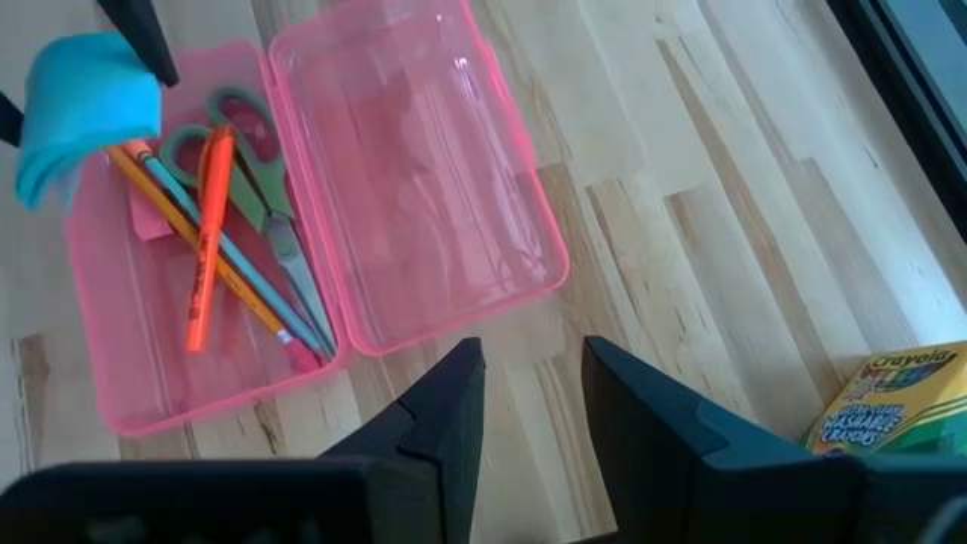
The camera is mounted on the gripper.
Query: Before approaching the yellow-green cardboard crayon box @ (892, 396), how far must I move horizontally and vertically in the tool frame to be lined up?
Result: 19.9 centimetres to the right, 9.4 centimetres down
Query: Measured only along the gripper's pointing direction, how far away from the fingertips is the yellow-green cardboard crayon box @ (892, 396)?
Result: 11.9 centimetres
